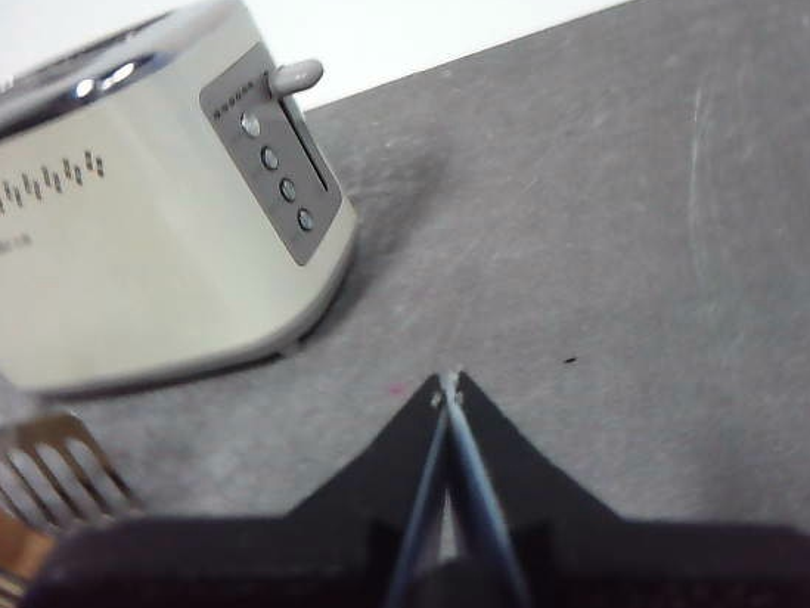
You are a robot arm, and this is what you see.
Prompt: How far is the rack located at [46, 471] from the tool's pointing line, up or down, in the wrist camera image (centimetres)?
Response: down by 15

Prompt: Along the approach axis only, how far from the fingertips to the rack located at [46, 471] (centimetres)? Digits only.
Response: 18

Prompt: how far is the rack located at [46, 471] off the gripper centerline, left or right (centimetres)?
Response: left by 21

